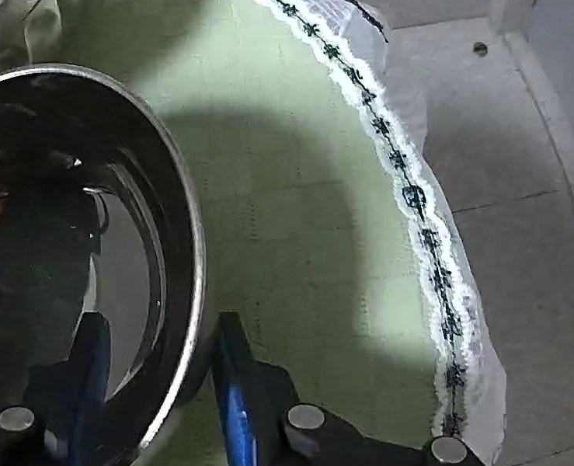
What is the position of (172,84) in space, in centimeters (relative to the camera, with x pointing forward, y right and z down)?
(17.7, -4.4, -5.9)

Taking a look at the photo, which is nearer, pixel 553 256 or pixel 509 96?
pixel 553 256

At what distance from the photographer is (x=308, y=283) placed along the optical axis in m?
0.144

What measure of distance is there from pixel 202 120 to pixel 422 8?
1.336 metres

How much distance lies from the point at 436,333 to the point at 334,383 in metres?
0.032

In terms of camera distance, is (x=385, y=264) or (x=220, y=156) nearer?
(x=385, y=264)

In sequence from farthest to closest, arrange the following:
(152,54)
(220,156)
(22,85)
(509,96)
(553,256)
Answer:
(509,96), (553,256), (152,54), (220,156), (22,85)

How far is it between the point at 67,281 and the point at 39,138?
5.0 cm

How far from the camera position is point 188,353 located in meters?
0.103

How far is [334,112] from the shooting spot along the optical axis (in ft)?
0.534

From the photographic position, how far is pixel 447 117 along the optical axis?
120.9cm

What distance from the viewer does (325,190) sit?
6.02 inches

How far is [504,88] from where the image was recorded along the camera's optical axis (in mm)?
1212

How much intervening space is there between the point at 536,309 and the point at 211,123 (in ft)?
3.599

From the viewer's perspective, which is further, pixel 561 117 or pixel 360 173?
pixel 561 117

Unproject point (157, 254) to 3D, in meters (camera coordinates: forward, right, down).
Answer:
(0.143, -0.039, 0.007)

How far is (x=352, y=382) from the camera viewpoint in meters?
0.130

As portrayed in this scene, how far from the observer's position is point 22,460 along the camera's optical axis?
65mm

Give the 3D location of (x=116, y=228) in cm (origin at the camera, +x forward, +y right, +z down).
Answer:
(15.1, -5.6, -0.1)

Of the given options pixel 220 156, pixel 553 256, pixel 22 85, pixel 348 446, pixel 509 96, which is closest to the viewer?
pixel 348 446

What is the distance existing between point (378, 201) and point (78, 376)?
101 millimetres

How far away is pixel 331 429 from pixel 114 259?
0.098 meters

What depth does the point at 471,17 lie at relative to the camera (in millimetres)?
1315
